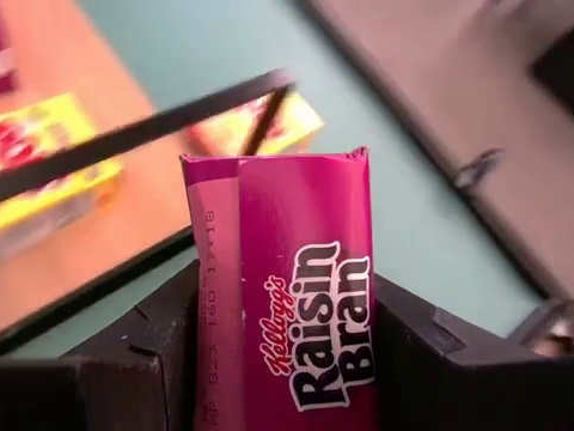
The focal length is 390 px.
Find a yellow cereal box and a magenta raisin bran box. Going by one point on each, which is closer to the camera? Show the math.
Yellow cereal box: at (219, 133), depth: about 32.7 cm
Magenta raisin bran box: at (278, 207), depth: about 7.7 cm
Depths: 7.7 < 32.7
Closer: magenta raisin bran box
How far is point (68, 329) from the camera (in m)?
0.27
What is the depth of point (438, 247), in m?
0.37
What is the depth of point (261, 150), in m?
0.33
